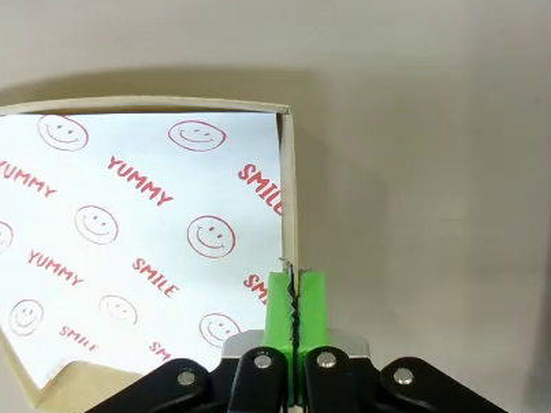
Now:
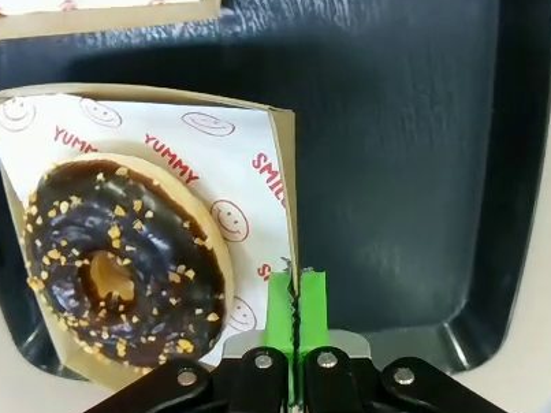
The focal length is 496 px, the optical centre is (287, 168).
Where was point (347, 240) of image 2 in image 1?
out of view
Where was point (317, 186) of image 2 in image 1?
out of view
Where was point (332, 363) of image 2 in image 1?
on the gripper
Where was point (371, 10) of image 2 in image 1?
out of view
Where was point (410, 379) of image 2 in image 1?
on the gripper
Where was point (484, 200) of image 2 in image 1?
out of view
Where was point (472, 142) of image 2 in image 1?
out of view
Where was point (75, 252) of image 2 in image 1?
out of view
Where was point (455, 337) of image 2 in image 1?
out of view
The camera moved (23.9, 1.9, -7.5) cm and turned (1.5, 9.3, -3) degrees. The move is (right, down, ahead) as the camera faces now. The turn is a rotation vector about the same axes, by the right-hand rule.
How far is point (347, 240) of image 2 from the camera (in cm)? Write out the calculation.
In image 1: out of view, so can't triangulate
Estimated depth ≈ 25.6 cm
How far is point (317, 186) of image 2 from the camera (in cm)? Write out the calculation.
In image 1: out of view, so can't triangulate
Estimated depth ≈ 24.5 cm
